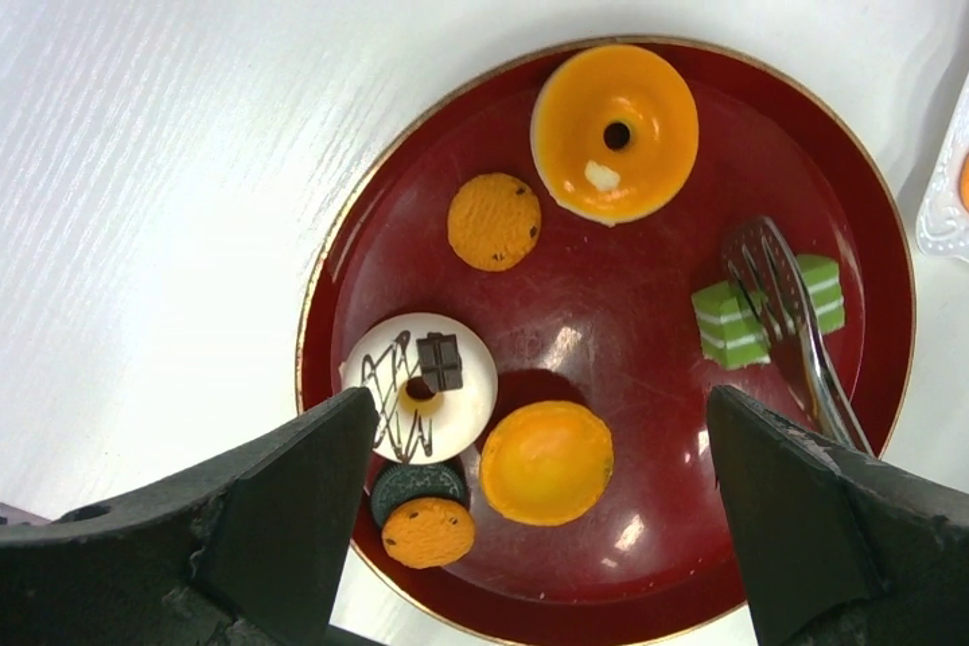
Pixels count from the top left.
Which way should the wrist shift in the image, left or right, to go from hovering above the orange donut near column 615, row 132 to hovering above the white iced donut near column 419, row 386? left
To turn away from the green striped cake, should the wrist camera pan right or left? left
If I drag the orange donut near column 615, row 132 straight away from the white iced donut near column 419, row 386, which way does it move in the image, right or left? right
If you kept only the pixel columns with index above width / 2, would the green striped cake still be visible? yes
